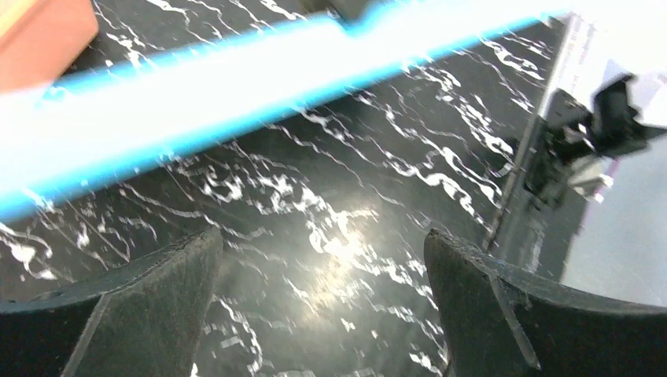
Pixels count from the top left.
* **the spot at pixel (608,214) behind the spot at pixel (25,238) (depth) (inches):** 8.7
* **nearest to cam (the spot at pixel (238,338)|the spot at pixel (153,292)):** spot at pixel (153,292)
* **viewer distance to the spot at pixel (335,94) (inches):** 17.3
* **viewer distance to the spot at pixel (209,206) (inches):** 14.5
